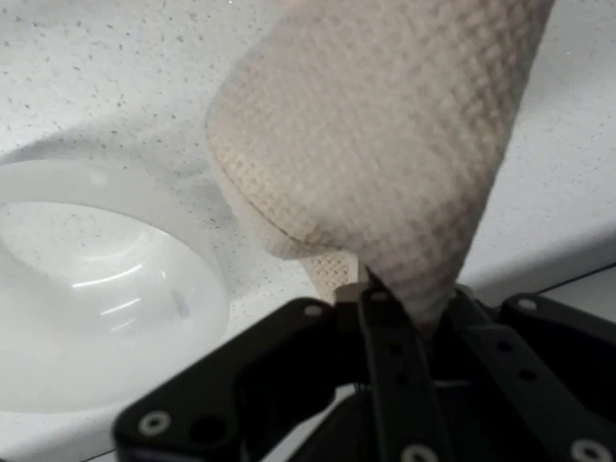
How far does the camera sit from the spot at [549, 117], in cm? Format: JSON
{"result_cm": 38.5}
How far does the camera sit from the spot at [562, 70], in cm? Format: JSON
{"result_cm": 35.7}
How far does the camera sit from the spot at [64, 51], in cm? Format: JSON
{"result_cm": 26.7}
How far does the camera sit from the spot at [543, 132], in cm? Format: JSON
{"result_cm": 39.5}
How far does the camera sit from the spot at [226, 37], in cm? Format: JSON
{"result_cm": 28.3}
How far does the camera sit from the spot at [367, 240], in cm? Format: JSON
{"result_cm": 12.8}
